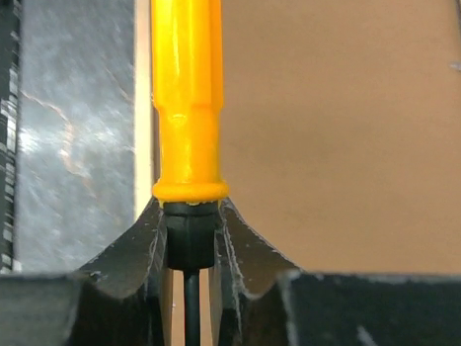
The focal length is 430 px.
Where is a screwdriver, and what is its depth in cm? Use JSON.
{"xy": [189, 189], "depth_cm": 9.9}
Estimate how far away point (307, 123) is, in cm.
40.0
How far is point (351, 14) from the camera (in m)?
0.426
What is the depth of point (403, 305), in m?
0.033
